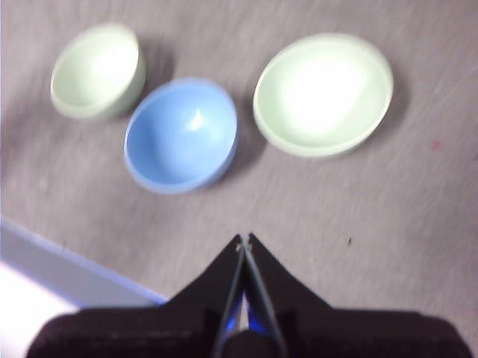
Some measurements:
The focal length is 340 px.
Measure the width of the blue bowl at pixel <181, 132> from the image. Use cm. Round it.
13
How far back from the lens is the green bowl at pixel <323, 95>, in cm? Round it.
40
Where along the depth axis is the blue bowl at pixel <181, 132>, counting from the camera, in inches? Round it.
17
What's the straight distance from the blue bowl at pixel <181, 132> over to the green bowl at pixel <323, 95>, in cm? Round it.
18
